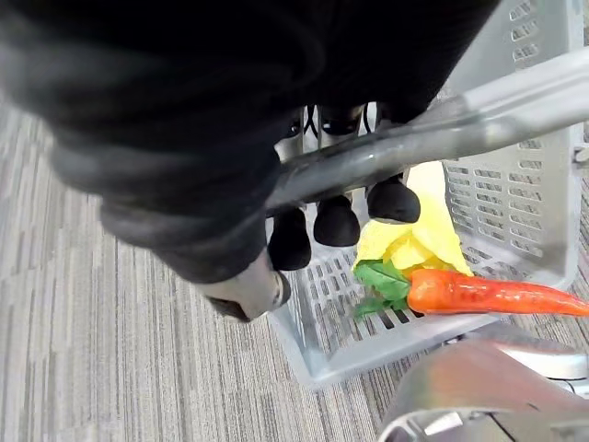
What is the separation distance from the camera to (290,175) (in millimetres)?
104

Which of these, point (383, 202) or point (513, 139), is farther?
point (383, 202)

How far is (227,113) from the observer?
48 mm

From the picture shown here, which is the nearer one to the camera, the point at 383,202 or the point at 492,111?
the point at 492,111

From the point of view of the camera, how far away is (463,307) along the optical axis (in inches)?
9.67

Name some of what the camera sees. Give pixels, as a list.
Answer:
- grey basket [541, 142]

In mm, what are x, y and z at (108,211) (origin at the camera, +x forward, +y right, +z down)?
(62, -40, -4)

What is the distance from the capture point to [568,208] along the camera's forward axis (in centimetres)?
23.2

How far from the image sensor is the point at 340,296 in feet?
1.107

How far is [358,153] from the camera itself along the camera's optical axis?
0.099 metres

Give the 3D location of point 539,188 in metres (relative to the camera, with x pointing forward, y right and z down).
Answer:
(0.252, 0.228, -0.039)

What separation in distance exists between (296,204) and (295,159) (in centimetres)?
1.8

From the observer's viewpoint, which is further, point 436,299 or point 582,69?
point 436,299

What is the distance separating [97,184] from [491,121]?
10.6 centimetres

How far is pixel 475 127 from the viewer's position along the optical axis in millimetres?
87

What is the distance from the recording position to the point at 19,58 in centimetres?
3.7

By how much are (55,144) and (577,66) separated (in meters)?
0.132
